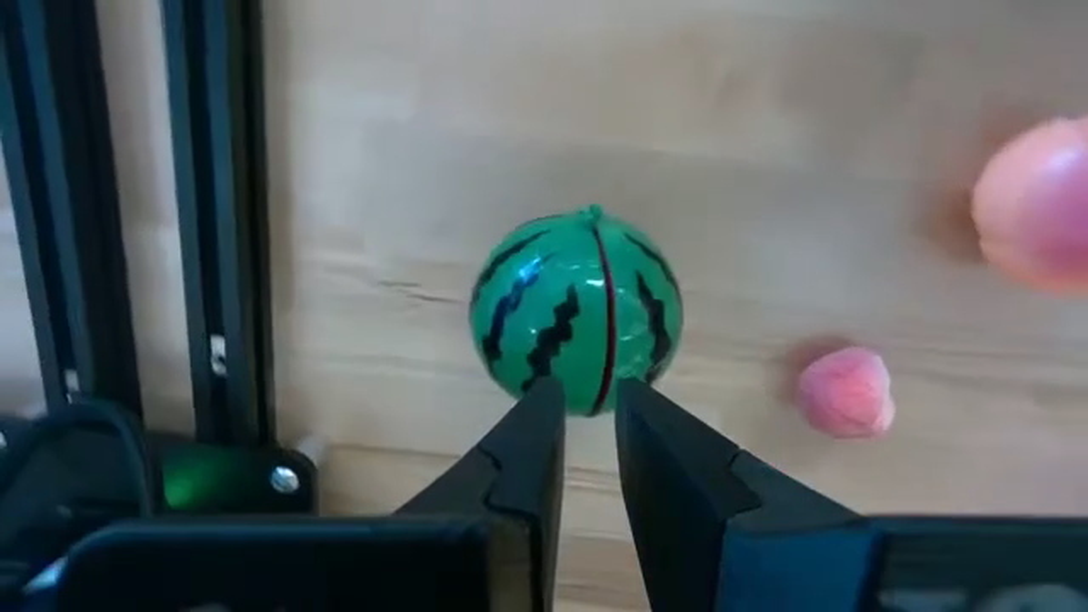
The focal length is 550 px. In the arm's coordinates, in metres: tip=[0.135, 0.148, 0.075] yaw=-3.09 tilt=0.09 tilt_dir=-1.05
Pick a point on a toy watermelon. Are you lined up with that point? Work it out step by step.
Toy watermelon: pixel (578, 332)
Spot straight below the gripper: (593, 351)
Offset right in the image: about -0.004 m
Offset up in the image: about 0.005 m
Image right, in the arm's axes = (cos(yaw), sin(yaw)) = (cos(-3.09), sin(-3.09)) = (-0.999, -0.052)
Image up, in the arm's axes = (-sin(yaw), cos(yaw)) = (0.052, -0.999)
Move = offset right * image right + offset up * image up = -0.004 * (-0.999, -0.052) + 0.005 * (0.052, -0.999) = (0.004, -0.005) m
New position = tip + move = (0.135, 0.148) + (0.004, -0.005) = (0.139, 0.143) m
Length of the move = sqrt(0.004^2 + (-0.005)^2) = 0.006 m
Lined up (within 0.02 m)? 0.006 < 0.02, so yes
